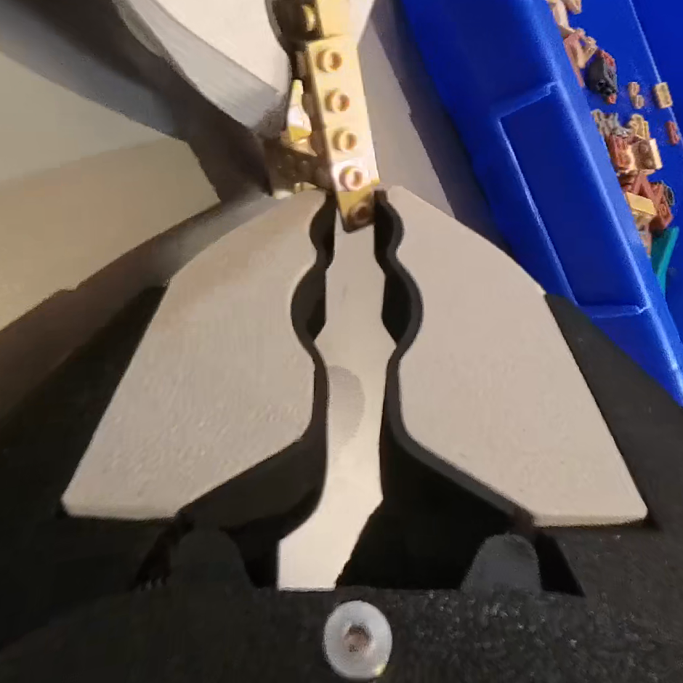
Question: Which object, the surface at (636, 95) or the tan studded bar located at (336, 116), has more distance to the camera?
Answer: The surface at (636, 95)

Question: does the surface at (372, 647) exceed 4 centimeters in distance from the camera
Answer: Yes

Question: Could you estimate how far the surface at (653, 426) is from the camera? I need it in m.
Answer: About 0.077 meters

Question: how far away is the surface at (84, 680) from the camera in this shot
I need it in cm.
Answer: About 5.4 centimeters

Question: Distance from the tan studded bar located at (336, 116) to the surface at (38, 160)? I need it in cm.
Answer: About 5.9 centimeters

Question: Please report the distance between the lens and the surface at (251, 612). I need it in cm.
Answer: About 5.7 centimeters

